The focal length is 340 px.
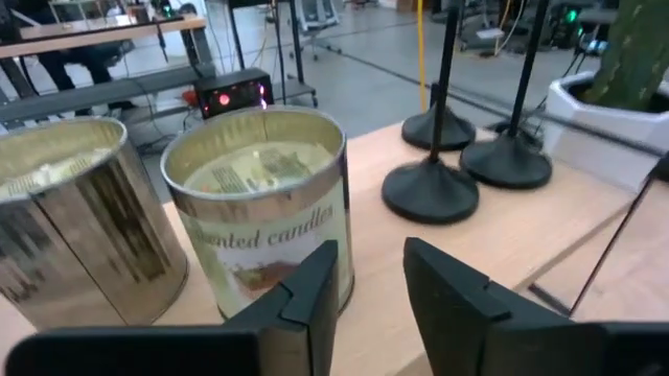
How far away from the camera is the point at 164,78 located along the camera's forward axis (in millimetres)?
2191

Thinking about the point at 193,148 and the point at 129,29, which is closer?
the point at 193,148

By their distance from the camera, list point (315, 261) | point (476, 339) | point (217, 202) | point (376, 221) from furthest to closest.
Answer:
point (376, 221) > point (217, 202) > point (315, 261) > point (476, 339)

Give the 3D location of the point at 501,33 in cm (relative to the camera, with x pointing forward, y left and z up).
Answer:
(371.3, -181.7, 175.0)

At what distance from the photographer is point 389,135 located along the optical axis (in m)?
0.330

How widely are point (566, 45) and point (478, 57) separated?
951mm

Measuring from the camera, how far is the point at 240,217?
122 millimetres

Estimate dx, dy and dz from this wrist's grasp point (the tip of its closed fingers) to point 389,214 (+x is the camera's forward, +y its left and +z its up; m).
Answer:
(0.125, -0.026, 0.003)

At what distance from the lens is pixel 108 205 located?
14.0 cm

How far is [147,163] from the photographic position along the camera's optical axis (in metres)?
2.334

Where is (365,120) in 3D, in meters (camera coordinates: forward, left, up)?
(2.659, -0.222, 0.560)

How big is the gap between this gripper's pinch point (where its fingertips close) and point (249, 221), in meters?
0.045

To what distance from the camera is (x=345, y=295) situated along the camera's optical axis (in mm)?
174

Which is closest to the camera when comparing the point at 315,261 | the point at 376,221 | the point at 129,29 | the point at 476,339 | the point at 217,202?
the point at 476,339

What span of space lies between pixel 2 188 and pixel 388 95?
307.2 centimetres

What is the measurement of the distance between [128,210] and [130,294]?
0.042 meters

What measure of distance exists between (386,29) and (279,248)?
17.361ft

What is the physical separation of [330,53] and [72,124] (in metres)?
4.383

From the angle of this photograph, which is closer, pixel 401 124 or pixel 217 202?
pixel 217 202

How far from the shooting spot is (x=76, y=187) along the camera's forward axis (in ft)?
0.418

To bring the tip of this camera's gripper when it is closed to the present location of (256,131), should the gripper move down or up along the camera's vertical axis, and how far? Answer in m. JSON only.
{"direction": "up", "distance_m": 0.050}

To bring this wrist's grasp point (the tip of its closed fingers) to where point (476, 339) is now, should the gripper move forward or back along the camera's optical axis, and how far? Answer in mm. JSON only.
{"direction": "back", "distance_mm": 48}

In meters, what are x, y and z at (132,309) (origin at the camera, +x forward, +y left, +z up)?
(0.161, 0.099, -0.057)

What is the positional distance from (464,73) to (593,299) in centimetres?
344.3

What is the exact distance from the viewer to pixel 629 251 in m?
0.388

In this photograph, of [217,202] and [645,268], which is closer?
[217,202]

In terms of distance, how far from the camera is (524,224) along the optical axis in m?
0.221
